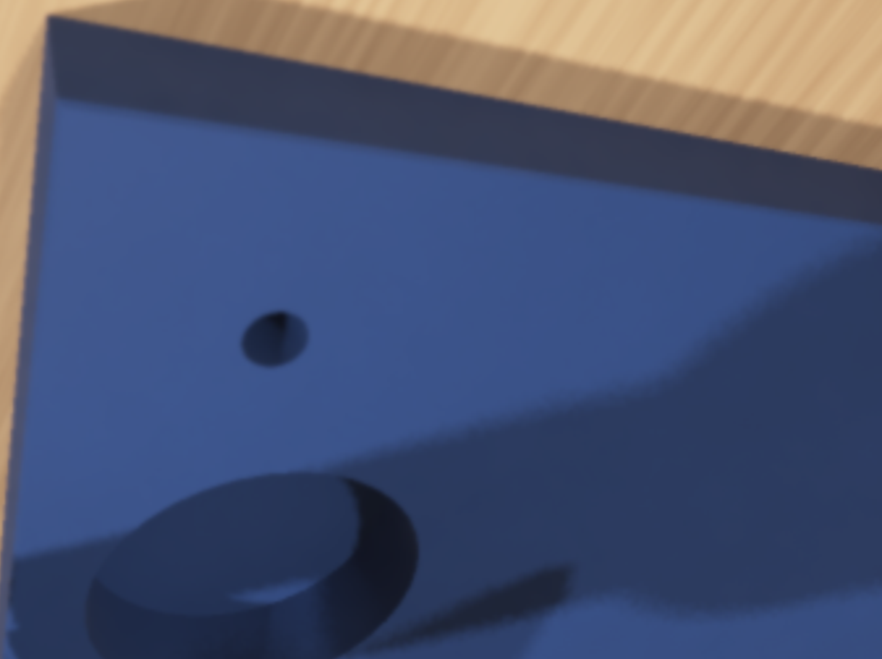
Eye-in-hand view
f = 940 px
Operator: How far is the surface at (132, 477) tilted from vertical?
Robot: 90 degrees
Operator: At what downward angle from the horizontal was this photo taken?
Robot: 47 degrees
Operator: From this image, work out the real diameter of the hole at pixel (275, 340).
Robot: 0.7 centimetres
